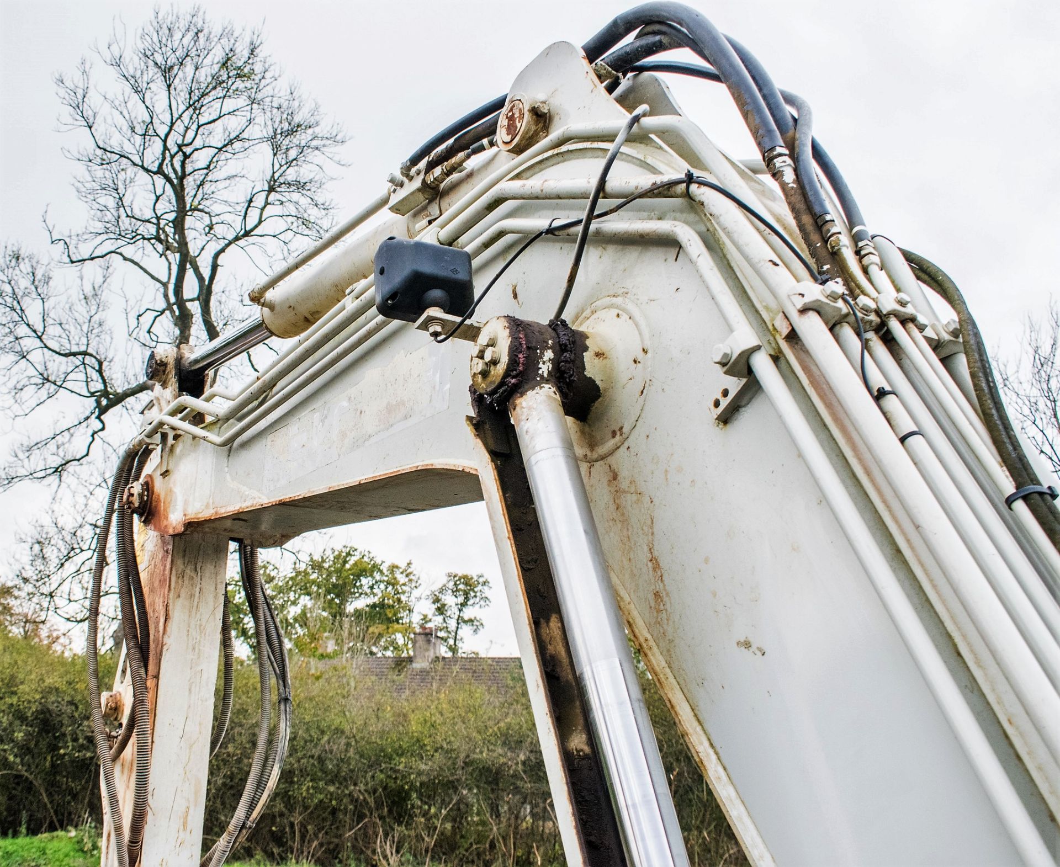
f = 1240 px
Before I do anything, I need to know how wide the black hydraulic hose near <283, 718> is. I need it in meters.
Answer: 0.02 m
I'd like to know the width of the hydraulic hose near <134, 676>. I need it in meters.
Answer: 0.02 m
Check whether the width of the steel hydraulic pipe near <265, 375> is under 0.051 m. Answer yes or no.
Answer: yes
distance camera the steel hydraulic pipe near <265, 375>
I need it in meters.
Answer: 2.03 m
